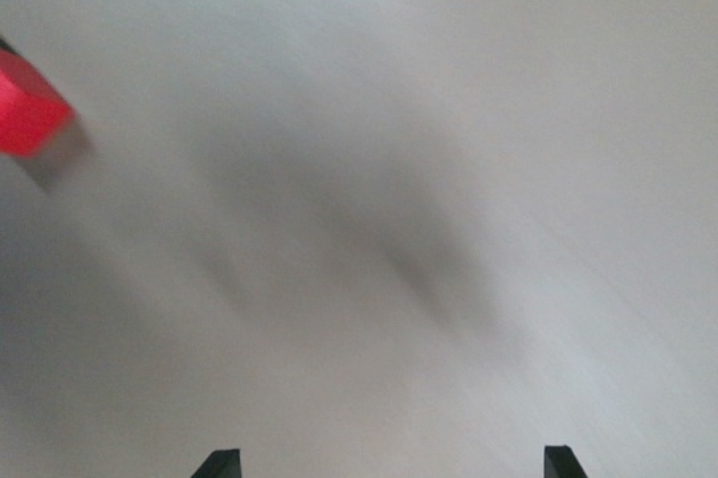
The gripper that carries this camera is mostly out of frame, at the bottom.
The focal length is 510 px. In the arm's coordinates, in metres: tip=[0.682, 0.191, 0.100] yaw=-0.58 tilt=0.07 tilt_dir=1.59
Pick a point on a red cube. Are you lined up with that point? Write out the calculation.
Red cube: pixel (28, 106)
Going straight down, the gripper lands at: (412, 374)
Gap right in the image ~ -0.181 m
Gap up in the image ~ 0.135 m
Image right, in the arm's axes = (cos(yaw), sin(yaw)) = (cos(-0.58), sin(-0.58)) = (0.836, -0.548)
Image up, in the arm's axes = (-sin(yaw), cos(yaw)) = (0.548, 0.836)
Move = gap right * image right + gap up * image up = -0.181 * (0.836, -0.548) + 0.135 * (0.548, 0.836) = (-0.077, 0.212) m
New position = tip + move = (0.682, 0.191) + (-0.077, 0.212) = (0.605, 0.403) m
Length of the move = sqrt((-0.077)**2 + 0.212**2) = 0.226 m
Lined up (within 0.02 m)? 0.226 >= 0.02, so no
